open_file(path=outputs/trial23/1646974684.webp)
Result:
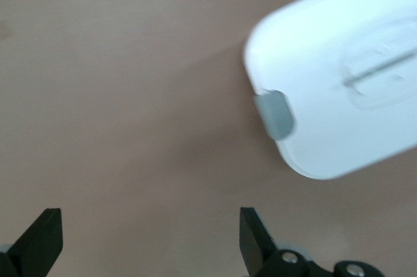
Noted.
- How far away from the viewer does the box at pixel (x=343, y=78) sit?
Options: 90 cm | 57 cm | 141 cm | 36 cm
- 36 cm
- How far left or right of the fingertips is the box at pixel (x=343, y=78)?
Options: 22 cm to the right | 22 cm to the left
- 22 cm to the right
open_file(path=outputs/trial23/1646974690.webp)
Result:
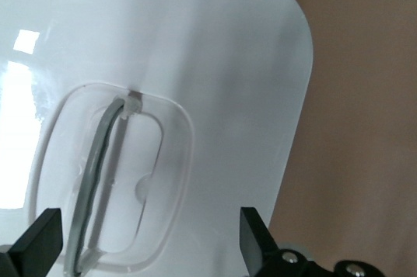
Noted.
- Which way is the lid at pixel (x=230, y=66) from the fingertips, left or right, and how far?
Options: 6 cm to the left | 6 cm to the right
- 6 cm to the right
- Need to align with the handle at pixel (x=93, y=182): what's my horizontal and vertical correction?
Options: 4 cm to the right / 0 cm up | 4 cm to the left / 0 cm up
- 4 cm to the left / 0 cm up
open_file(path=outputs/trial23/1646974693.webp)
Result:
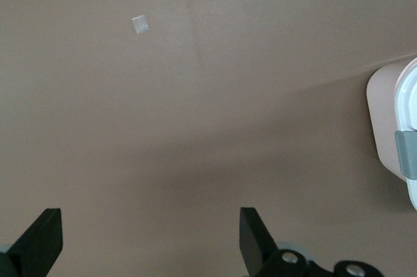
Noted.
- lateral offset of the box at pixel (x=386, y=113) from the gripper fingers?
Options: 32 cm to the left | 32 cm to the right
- 32 cm to the right
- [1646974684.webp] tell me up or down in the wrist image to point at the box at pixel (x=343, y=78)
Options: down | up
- up
